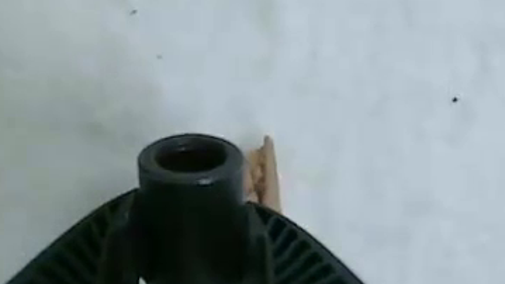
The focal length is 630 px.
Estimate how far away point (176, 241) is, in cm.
11.5
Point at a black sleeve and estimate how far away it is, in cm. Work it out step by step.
Location: (192, 246)
Endpoints: (128, 239), (253, 239)
Span in pixels = 253 − 128 = 125 px
True span ≈ 2.4 cm
Distance from the camera = focal length × true span ÷ span in pixels = 630 × 2.4 ÷ 125 = 12.1 cm
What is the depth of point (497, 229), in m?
0.147
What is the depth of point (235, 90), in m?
0.140
